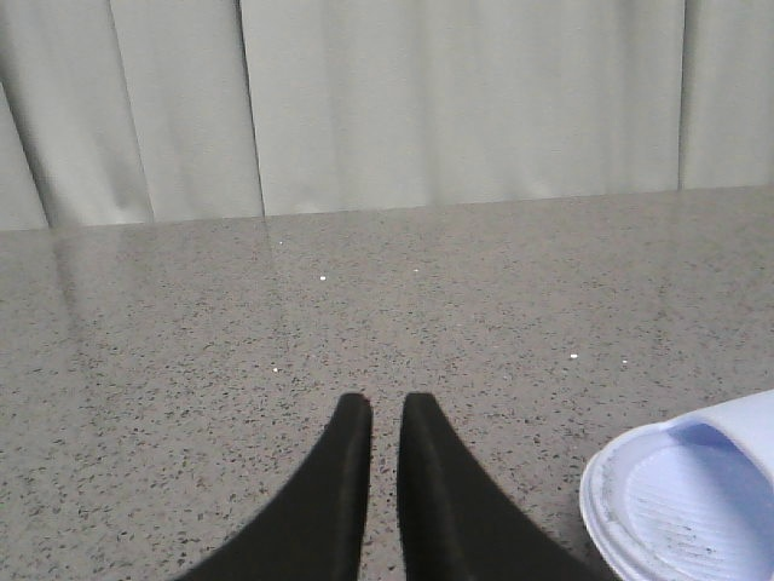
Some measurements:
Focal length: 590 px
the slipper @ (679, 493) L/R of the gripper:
Right.
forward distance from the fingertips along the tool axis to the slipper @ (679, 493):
6.5cm.
